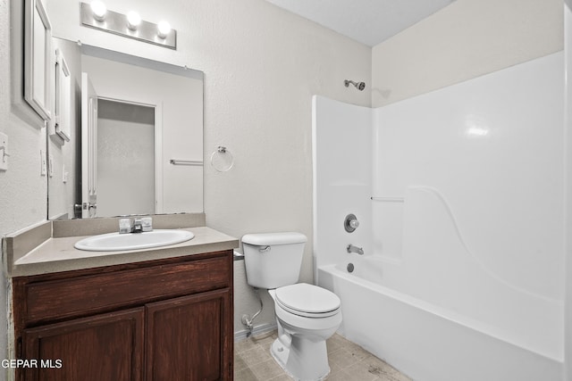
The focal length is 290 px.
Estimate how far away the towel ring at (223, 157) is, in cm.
198.1
